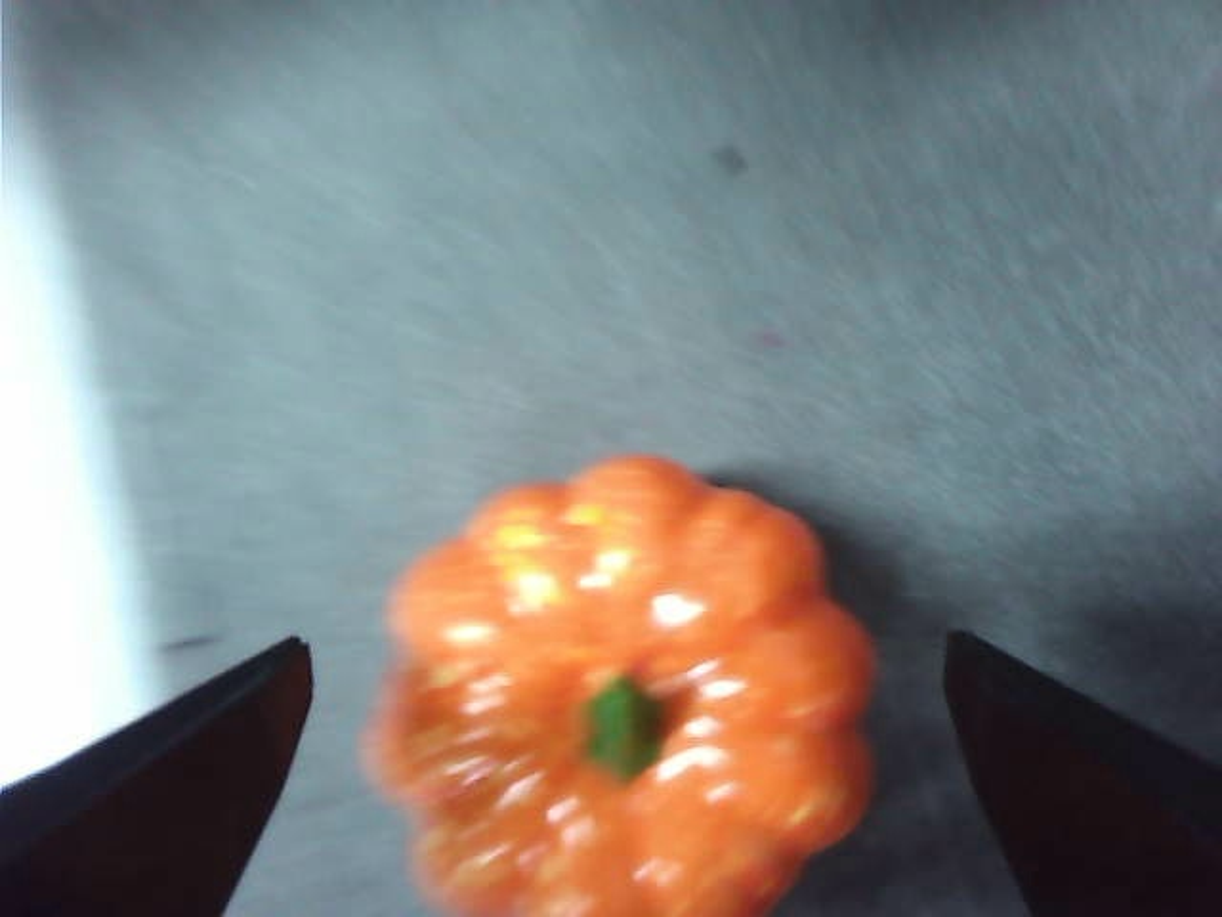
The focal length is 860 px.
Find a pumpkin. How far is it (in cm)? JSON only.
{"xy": [621, 688], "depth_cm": 12.8}
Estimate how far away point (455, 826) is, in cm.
13.3
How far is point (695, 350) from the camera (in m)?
0.189
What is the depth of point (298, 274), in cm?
20.1
